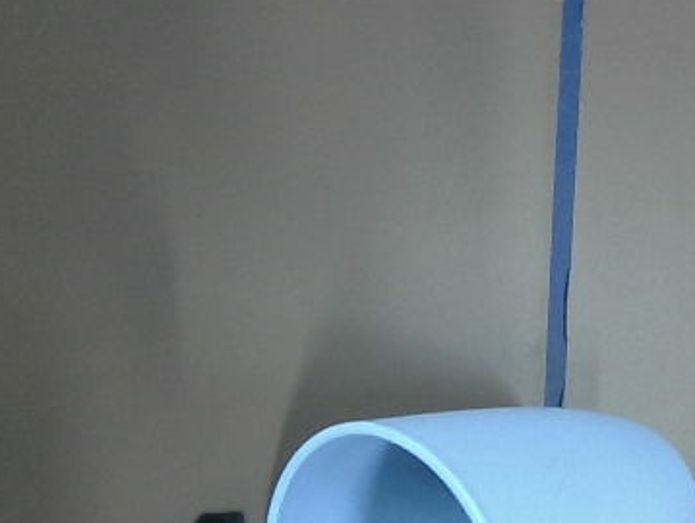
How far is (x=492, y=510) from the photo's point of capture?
0.575 feet

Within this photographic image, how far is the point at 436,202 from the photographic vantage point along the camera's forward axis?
245 millimetres

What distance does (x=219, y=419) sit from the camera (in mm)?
215

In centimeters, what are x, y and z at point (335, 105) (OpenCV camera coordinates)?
(-0.3, -3.7, 22.1)

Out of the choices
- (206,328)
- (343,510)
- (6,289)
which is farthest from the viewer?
(343,510)

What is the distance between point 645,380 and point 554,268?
0.071 meters

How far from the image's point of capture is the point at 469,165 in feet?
0.821

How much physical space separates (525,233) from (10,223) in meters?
0.145

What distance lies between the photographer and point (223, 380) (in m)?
0.214

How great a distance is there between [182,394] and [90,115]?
6.4 cm

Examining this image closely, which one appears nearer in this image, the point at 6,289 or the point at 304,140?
the point at 6,289

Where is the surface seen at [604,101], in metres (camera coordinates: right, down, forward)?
(0.081, -0.050, 0.280)

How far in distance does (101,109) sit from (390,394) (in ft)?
0.345

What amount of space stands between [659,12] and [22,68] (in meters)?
0.201

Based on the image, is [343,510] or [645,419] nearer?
[343,510]

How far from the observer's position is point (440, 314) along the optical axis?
251 mm

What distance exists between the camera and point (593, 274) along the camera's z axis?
289 millimetres

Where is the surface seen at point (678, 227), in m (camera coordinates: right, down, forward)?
(0.118, -0.012, 0.314)

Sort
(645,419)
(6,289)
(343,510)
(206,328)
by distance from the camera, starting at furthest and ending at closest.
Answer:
(645,419)
(343,510)
(206,328)
(6,289)

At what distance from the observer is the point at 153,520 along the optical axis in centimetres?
20.8

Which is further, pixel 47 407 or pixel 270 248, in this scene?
pixel 270 248

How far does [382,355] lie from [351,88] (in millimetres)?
70

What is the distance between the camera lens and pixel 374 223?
233 mm
